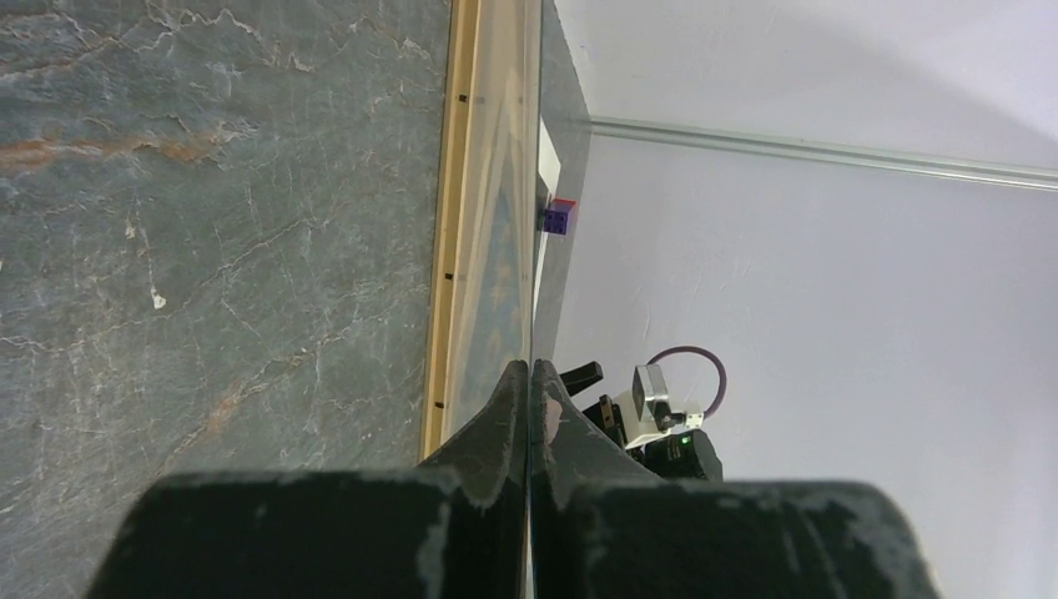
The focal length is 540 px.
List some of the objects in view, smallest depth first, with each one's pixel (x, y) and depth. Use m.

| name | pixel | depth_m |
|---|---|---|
| wooden frame | [449, 257] | 0.391 |
| purple box | [555, 219] | 0.717 |

